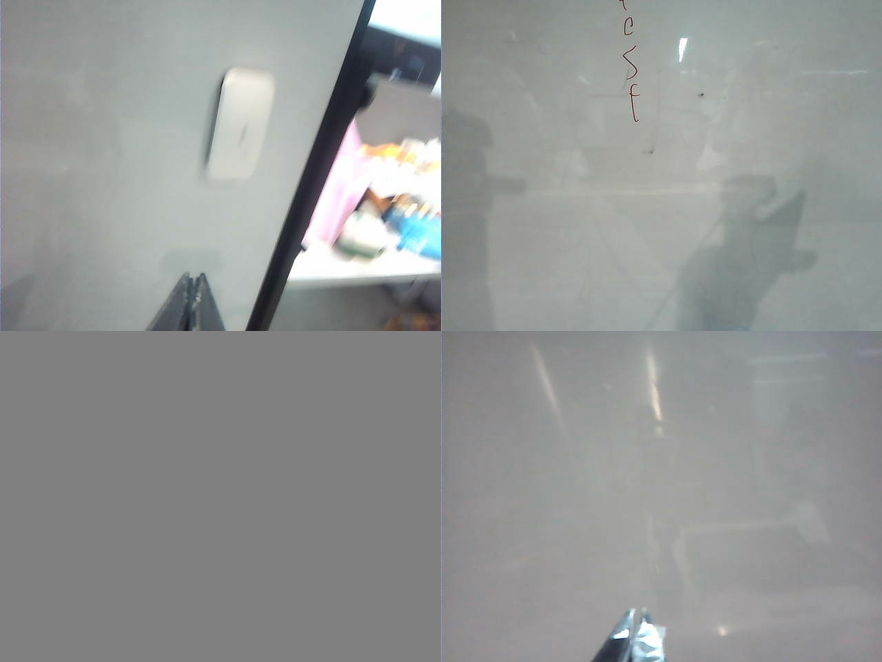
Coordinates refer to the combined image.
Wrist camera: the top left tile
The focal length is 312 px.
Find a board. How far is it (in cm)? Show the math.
Position in the image: (104, 173)
Edges: (4, 165), (303, 165)
Size in pixels = 303 − 4 = 299 px
True size ≈ 37.3 cm
Depth = focal length × true size / size in pixels = 312 × 37.3 / 299 = 38.9 cm
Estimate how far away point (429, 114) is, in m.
1.410
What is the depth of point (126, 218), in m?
0.426
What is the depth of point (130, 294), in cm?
49.1
